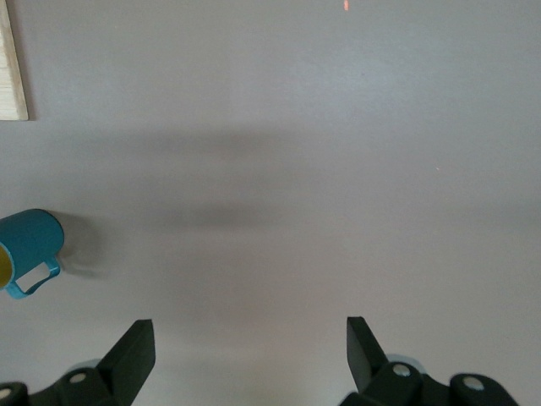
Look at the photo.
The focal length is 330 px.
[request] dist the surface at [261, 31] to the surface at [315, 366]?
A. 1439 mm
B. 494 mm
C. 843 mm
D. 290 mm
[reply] B
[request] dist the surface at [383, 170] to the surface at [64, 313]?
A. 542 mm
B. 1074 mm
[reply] A
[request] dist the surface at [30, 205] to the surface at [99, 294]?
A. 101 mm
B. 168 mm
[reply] B
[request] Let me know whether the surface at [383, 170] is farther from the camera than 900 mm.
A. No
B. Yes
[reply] A
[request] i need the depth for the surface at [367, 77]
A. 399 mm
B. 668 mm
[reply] A
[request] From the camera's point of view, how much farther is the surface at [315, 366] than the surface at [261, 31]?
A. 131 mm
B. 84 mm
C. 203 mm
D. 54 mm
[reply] A
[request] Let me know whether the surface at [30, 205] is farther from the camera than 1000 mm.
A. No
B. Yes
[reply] A
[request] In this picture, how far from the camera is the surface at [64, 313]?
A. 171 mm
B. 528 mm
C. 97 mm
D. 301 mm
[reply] B
